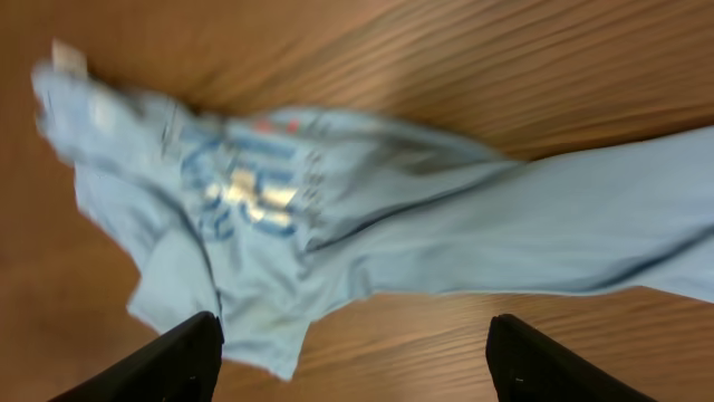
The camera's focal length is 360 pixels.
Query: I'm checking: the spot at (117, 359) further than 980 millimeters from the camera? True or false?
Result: false
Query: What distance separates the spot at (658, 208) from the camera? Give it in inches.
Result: 10.4 inches
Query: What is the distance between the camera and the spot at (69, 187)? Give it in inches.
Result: 14.3 inches
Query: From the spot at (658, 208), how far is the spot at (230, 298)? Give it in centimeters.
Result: 37.9 centimeters
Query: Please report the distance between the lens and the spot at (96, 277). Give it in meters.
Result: 0.397 meters
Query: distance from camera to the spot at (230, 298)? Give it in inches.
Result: 14.6 inches
